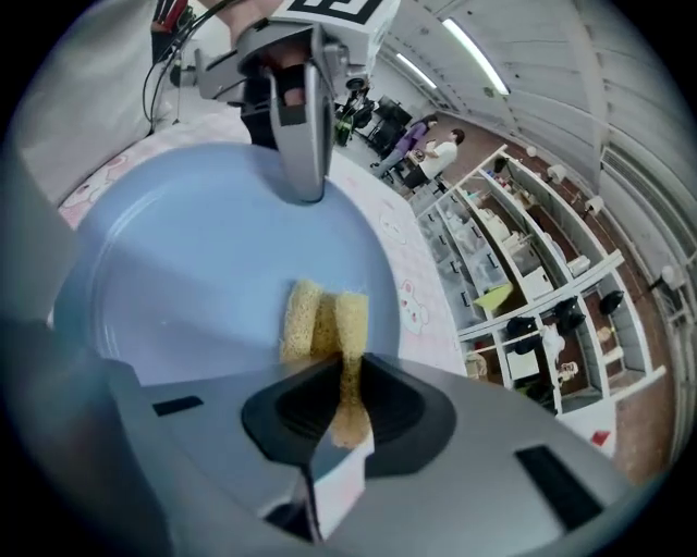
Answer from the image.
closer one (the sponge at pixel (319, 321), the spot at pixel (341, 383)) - the spot at pixel (341, 383)
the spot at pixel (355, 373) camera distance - 9.6 centimeters
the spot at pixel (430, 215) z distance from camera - 222.0 centimeters
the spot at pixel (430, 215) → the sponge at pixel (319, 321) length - 256.7 centimeters
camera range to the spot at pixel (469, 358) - 135.9 centimeters
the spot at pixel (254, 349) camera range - 10.2 centimeters
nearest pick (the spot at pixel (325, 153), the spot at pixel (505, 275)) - the spot at pixel (325, 153)
